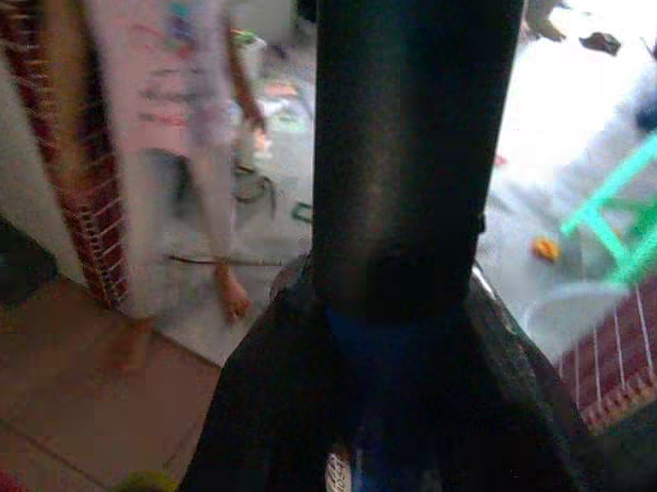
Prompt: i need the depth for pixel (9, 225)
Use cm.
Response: 99.5 centimeters

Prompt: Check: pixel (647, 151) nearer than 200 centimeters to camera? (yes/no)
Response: yes

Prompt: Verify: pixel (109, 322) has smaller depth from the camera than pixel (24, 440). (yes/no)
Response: no

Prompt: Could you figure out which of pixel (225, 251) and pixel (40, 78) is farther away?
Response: pixel (225, 251)

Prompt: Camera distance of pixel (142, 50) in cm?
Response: 59.1 centimeters

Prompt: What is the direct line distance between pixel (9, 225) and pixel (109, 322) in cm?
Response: 33.6 centimeters

